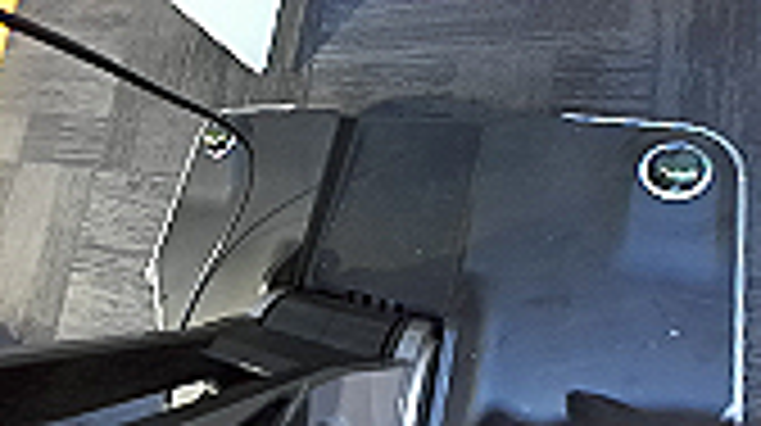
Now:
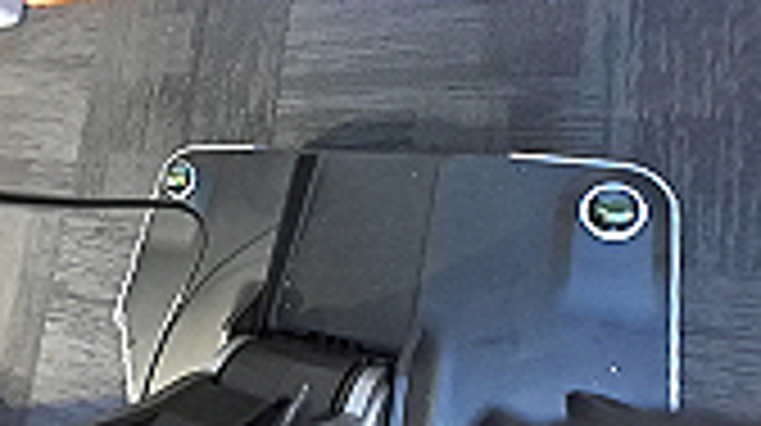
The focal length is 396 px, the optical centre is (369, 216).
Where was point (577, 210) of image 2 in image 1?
[636, 170]
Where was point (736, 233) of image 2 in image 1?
out of view
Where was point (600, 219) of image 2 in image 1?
[660, 179]
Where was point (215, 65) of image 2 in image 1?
hidden
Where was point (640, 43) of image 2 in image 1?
out of view
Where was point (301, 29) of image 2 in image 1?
out of view
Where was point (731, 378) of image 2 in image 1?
out of view
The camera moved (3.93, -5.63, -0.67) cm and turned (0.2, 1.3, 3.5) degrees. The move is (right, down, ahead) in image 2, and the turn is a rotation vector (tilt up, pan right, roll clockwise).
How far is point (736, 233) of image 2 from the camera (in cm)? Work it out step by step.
Match in image 1: out of view, so can't triangulate
Depth by eye ≈ 56.3 cm
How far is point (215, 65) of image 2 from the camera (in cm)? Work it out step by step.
Match in image 1: hidden, so can't triangulate
Depth by eye ≈ 93.1 cm
